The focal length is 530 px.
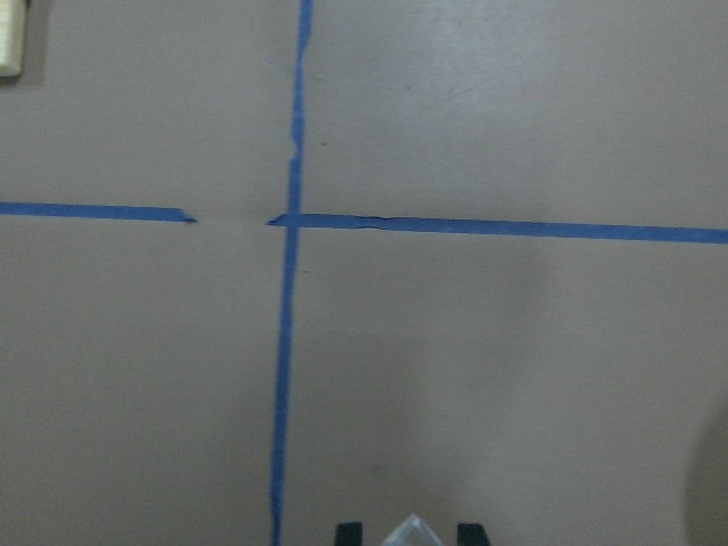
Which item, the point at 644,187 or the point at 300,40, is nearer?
the point at 644,187

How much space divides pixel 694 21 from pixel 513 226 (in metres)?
0.20

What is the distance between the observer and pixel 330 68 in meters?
0.39

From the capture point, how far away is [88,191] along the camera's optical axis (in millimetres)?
399

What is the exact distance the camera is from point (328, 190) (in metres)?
0.38

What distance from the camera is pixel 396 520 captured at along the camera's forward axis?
14.05 inches

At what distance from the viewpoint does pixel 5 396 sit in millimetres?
390

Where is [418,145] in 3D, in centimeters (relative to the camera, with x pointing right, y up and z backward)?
(3.8, 9.1, -38.0)

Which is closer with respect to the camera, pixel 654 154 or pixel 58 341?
pixel 654 154

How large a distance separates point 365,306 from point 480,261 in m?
0.09

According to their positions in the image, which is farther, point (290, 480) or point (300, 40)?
point (300, 40)

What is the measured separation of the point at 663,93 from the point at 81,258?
1.441 feet

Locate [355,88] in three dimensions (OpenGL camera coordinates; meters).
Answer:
(-0.007, 0.135, -0.388)

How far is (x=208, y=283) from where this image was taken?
1.261ft

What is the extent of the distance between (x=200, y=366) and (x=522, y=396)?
0.23 meters

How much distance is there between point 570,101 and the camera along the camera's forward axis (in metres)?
0.37

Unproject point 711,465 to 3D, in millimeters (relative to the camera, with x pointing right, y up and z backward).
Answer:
(228, -128, -345)

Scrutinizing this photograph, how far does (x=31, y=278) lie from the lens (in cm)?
39.7

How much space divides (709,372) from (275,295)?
30.0 cm

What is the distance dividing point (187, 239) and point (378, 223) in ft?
0.47

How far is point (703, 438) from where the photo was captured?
347mm
